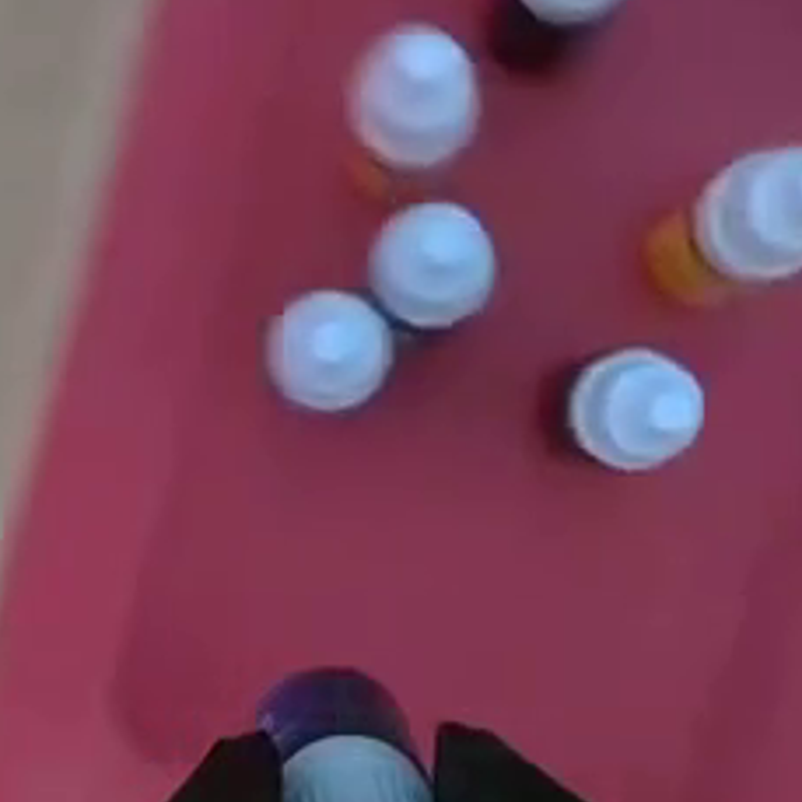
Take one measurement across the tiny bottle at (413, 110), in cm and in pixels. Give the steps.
True size ≈ 1.8 cm
Opposite edges: (353, 116), (478, 104)
Size in pixels = sqrt((478 - 353)^2 + (116 - 104)^2) = 126 px
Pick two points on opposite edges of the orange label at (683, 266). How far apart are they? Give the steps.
True size ≈ 1.5 cm
Opposite edges: (659, 227), (705, 302)
Size in pixels = sqrt((705 - 659)^2 + (302 - 227)^2) = 88 px
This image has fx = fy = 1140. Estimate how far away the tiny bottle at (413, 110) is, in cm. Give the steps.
Depth = focal length * true size / size in pixels = 1140 * 1.8 / 126 = 16.3 cm
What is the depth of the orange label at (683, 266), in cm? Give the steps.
Depth = focal length * true size / size in pixels = 1140 * 1.5 / 88 = 19.4 cm
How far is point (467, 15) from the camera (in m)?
0.200
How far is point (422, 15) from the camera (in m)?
0.200
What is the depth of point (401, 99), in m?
0.160
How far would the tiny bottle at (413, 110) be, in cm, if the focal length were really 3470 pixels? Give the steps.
Depth = focal length * true size / size in pixels = 3470 * 1.8 / 126 = 49.6 cm
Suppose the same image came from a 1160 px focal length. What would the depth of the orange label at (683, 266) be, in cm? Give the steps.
Depth = focal length * true size / size in pixels = 1160 * 1.5 / 88 = 19.8 cm
